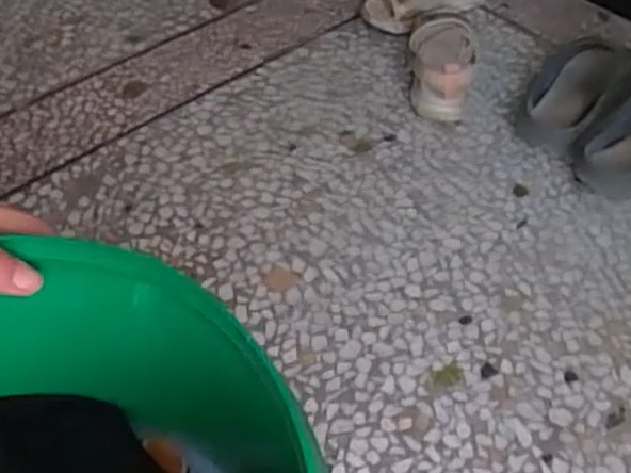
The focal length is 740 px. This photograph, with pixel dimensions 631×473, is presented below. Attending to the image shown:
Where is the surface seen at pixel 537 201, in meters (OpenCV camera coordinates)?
(0.284, -0.044, 0.929)

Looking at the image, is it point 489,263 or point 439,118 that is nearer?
point 489,263

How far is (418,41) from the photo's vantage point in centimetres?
108.2

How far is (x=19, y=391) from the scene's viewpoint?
1.507 ft

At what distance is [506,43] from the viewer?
1188mm

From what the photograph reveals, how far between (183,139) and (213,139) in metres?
0.039

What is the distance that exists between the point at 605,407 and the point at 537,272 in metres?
0.181

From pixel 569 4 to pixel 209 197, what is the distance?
2.549 ft

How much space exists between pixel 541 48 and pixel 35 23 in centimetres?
81.4

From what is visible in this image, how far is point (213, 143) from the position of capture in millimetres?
1001

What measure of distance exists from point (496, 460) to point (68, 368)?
0.421 metres

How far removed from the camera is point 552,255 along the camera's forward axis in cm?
87.1

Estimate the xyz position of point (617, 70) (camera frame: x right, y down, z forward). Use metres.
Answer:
(0.431, -0.236, 1.033)

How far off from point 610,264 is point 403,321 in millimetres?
275

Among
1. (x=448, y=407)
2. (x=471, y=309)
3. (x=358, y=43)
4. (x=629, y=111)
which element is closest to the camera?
(x=448, y=407)

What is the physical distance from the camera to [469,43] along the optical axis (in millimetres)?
1091

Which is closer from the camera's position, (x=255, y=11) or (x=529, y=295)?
(x=529, y=295)

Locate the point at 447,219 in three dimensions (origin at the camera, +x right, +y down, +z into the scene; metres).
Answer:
(0.163, -0.020, 0.903)

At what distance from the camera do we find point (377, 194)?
0.930m

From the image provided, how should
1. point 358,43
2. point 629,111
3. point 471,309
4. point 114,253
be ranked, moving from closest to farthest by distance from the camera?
point 114,253
point 471,309
point 629,111
point 358,43

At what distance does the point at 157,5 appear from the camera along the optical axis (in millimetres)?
1266

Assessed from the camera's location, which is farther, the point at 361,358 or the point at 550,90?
the point at 550,90

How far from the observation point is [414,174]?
95.5cm
